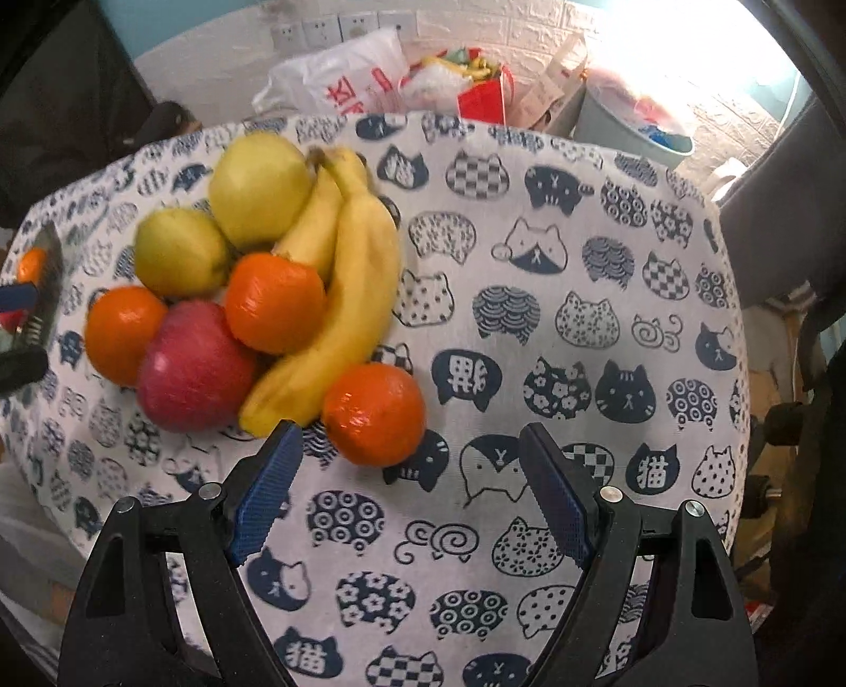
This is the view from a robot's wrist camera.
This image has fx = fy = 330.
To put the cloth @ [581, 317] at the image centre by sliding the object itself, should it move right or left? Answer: left
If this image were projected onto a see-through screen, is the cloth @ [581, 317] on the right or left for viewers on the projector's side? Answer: right
